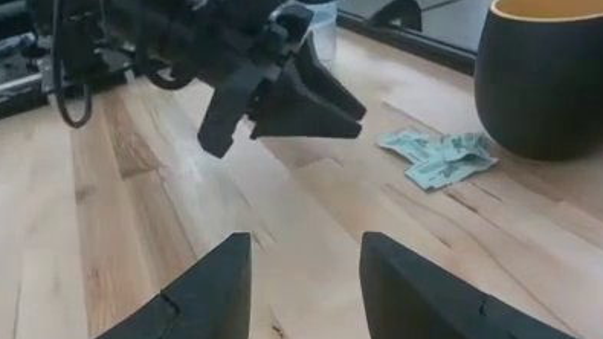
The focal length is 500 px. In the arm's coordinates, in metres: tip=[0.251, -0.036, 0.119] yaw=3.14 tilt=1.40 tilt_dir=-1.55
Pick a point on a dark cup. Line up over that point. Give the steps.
Dark cup: at (561, 66)
Going straight down, the gripper lands: below the picture
Error right in the picture ≈ 0.170 m
Error up in the picture ≈ 0.207 m
Picture right, in the arm's axes = (cos(yaw), sin(yaw)) = (cos(3.14), sin(3.14)) = (-1.000, 0.002)
Picture up, in the arm's axes = (-sin(yaw), cos(yaw)) = (-0.002, -1.000)
Move = error right · picture right + error up · picture up = 0.170 · (-1.000, 0.002) + 0.207 · (-0.002, -1.000) = (-0.170, -0.207) m
Target = tip + move = (0.251, -0.036) + (-0.170, -0.207) = (0.081, -0.243) m
Length of the move = √((-0.170)² + (-0.207)²) = 0.268 m
Already lined up (within 0.02 m)? 0.268 ≥ 0.02, so no
